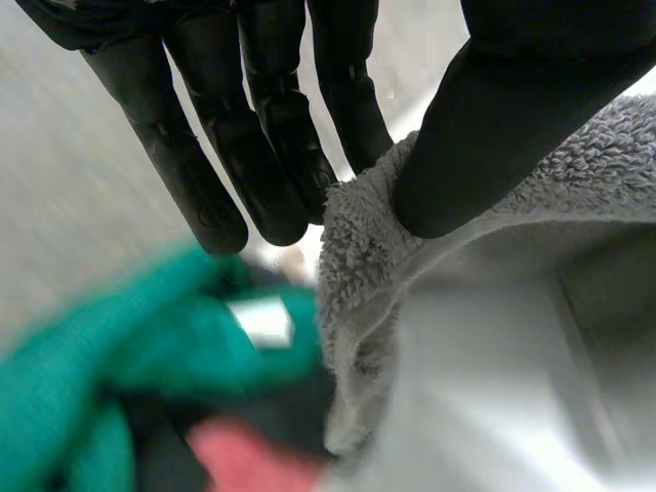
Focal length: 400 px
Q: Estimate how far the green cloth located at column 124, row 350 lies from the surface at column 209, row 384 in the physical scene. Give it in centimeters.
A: 5.6 centimetres.
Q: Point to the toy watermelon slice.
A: Not visible.
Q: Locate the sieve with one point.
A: Not in the image.
